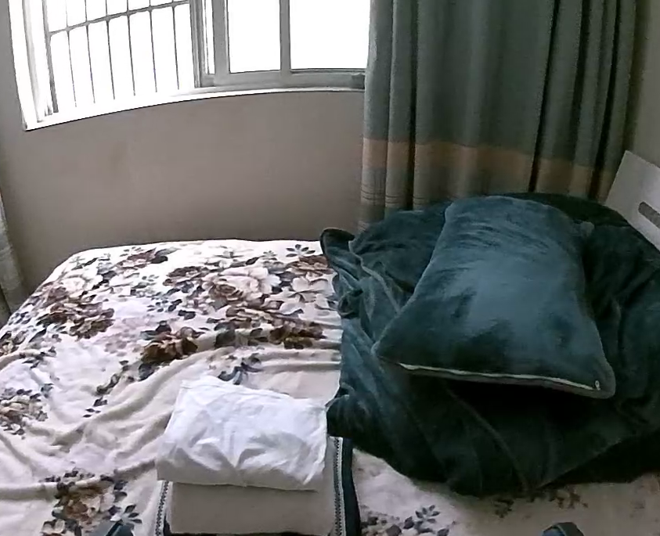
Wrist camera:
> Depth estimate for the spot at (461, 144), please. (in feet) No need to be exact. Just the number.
5
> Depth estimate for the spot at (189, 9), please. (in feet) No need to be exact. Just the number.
5
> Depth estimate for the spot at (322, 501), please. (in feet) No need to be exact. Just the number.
2
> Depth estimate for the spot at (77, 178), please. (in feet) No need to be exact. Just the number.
6
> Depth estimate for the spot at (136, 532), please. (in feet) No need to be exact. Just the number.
2
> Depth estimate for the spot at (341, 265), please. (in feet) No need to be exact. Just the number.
4
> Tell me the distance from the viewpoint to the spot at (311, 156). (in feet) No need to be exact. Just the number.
5
